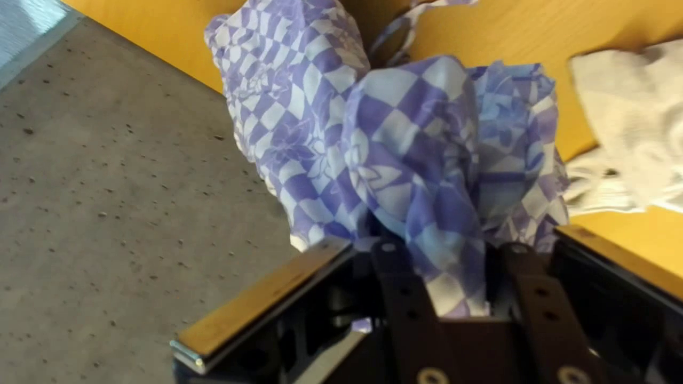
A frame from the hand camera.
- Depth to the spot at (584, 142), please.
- 450 millimeters.
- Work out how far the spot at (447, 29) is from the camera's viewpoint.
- 375 millimeters.
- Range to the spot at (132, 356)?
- 329 millimeters.
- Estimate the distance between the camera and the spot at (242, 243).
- 410 millimeters.
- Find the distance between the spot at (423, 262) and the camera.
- 120 millimeters.
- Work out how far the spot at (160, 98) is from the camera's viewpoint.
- 430 millimeters.
